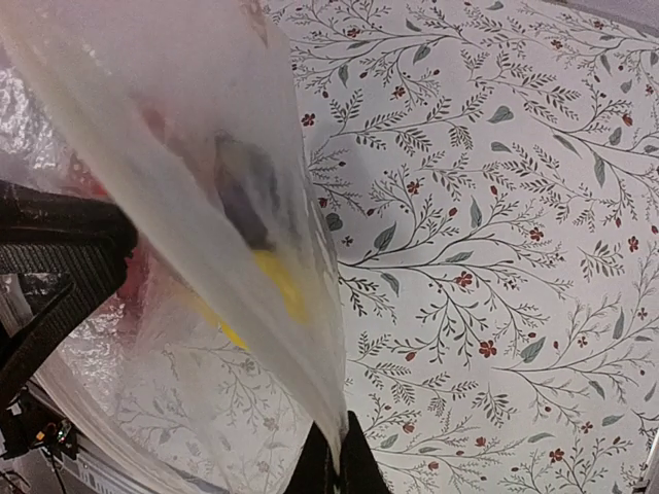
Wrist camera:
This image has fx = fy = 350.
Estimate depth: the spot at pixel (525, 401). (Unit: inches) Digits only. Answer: 11.9
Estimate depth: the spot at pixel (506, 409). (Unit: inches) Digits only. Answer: 12.1
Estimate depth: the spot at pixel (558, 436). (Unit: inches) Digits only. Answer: 11.3
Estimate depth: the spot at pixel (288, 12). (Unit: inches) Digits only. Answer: 16.0
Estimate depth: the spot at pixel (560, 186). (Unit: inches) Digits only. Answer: 12.4
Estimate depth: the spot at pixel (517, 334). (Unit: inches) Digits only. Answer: 12.3
